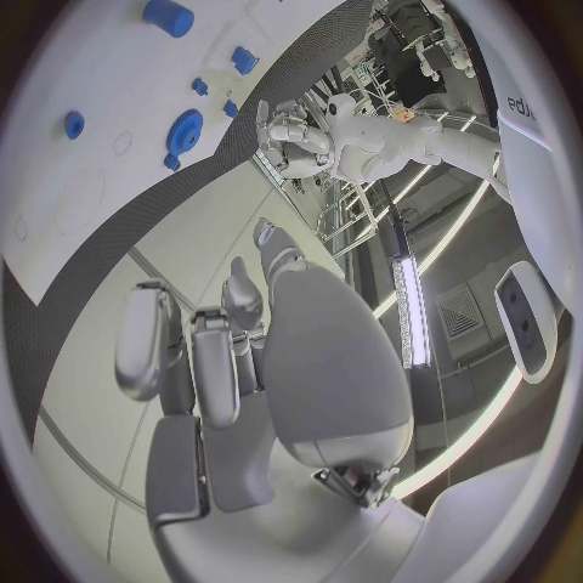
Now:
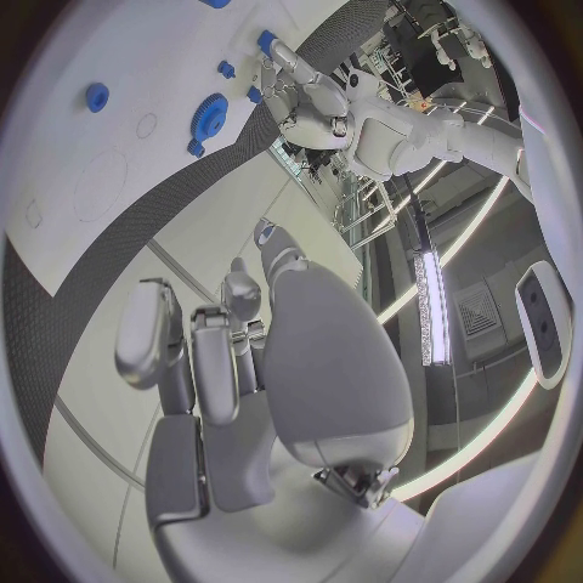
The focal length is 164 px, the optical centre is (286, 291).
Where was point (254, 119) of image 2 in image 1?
[232, 132]
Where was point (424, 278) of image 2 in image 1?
[403, 284]
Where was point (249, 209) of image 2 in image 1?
[231, 218]
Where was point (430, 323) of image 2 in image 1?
[410, 328]
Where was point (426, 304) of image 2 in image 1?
[406, 309]
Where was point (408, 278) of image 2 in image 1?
[390, 284]
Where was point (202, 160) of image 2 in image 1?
[179, 173]
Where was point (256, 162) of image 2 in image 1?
[238, 172]
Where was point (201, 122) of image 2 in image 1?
[176, 137]
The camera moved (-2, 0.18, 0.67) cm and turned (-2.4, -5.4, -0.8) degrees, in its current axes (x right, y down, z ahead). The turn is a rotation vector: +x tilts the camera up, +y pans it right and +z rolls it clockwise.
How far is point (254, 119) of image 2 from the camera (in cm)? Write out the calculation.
Match in image 1: (232, 132)
Lens distortion: too large to triangulate
Depth ≈ 30.8 cm
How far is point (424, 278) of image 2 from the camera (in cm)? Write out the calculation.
Match in image 1: (403, 284)
Lens distortion: too large to triangulate
Depth ≈ 53.9 cm
